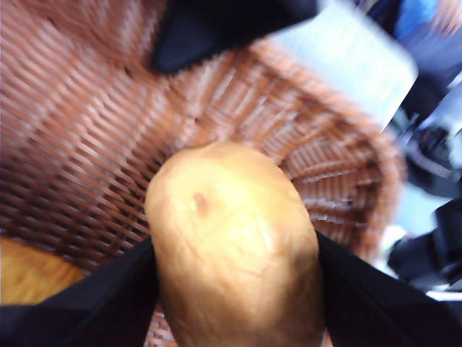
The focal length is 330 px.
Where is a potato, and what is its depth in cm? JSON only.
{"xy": [234, 240], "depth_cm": 8.7}
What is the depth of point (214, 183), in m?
0.09
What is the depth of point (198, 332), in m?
0.09
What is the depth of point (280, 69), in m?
0.19
